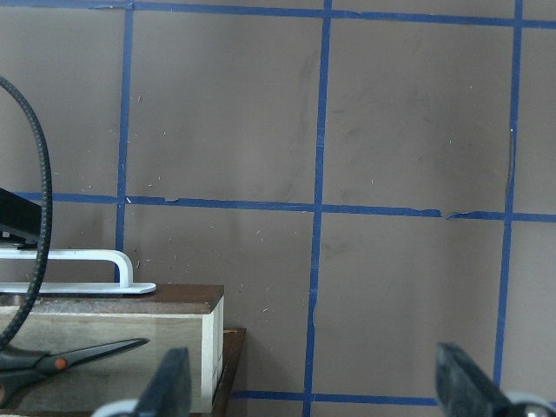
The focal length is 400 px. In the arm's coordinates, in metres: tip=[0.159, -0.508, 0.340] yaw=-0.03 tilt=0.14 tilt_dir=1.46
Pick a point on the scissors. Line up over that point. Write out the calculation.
Scissors: pixel (23, 368)
Where the gripper would land: (289, 265)
Error right in the image: about -0.211 m
Error up in the image: about -0.057 m
Image right, in the arm's axes = (cos(yaw), sin(yaw)) = (cos(-0.03), sin(-0.03)) = (1.000, -0.030)
Image up, in the arm's axes = (-sin(yaw), cos(yaw)) = (0.030, 1.000)
Move = error right * image right + error up * image up = -0.211 * (1.000, -0.030) + (-0.057) * (0.030, 1.000) = (-0.213, -0.051) m
Goal = tip + move = (0.159, -0.508) + (-0.213, -0.051) = (-0.054, -0.559) m
Length of the move = sqrt((-0.213)^2 + (-0.051)^2) = 0.219 m
Lined up to begin with (within 0.02 m)? 0.219 >= 0.02, so no
